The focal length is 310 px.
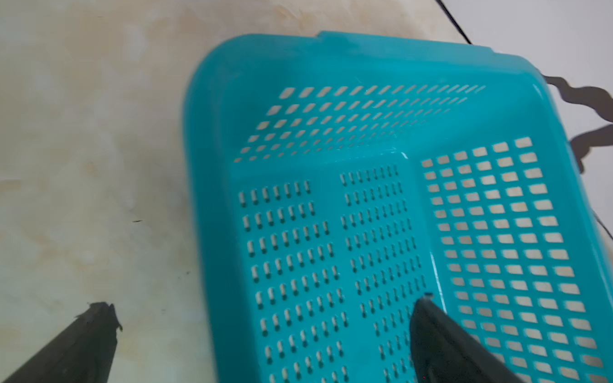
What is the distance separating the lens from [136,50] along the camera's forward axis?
174 millimetres

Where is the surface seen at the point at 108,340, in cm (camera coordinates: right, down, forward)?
(-6.1, 4.2, 9.2)

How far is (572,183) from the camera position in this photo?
0.778 ft

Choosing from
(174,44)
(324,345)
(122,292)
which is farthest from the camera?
(324,345)

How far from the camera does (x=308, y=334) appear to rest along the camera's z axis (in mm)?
223

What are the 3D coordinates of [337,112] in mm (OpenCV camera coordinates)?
(16, -43, 174)

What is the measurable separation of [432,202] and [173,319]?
0.23 metres

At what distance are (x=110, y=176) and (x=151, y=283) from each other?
62 millimetres

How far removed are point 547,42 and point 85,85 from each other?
0.51 meters

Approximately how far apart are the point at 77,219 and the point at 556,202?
30.6 centimetres

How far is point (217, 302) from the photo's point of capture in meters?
0.09

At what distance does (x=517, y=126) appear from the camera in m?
0.25

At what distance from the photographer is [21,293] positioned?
13.6 centimetres

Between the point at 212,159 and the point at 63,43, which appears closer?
the point at 212,159

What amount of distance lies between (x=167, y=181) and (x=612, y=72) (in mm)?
528

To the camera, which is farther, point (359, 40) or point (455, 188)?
point (455, 188)

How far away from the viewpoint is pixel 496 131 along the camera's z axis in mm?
254

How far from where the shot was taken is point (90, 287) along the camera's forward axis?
153mm

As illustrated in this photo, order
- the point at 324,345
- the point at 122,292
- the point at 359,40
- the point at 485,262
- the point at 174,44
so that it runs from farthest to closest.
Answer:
the point at 485,262, the point at 324,345, the point at 174,44, the point at 122,292, the point at 359,40

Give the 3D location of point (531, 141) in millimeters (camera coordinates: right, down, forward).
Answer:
(158, -36, 245)

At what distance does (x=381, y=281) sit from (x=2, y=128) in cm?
27.1

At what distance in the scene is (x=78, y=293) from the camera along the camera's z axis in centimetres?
14.9

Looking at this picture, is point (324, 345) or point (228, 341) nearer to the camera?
point (228, 341)
